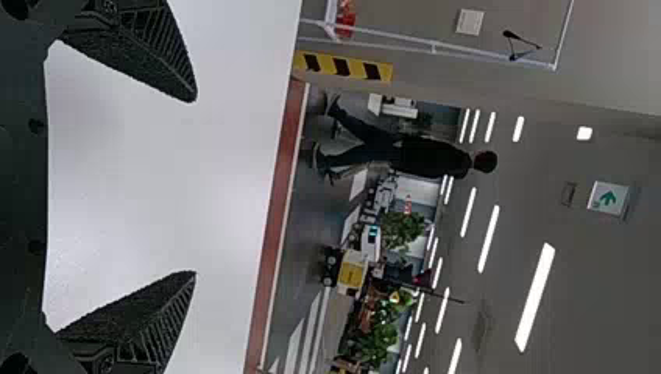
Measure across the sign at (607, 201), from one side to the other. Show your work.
Physical size ≈ 22.5 cm
Edges: (605, 213), (612, 184)
Size in the image = √((612 − 605)² + (213 − 184)²) = 30 px
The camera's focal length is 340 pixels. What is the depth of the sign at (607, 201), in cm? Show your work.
Distance from the camera = focal length × physical size / size in the image = 340 × 22.5 / 30 = 255.0 cm
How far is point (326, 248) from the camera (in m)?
5.589
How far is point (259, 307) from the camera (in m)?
3.192
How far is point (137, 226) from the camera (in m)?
0.294
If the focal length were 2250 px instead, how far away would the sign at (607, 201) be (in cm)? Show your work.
Distance from the camera = focal length × physical size / size in the image = 2250 × 22.5 / 30 = 1687.5 cm
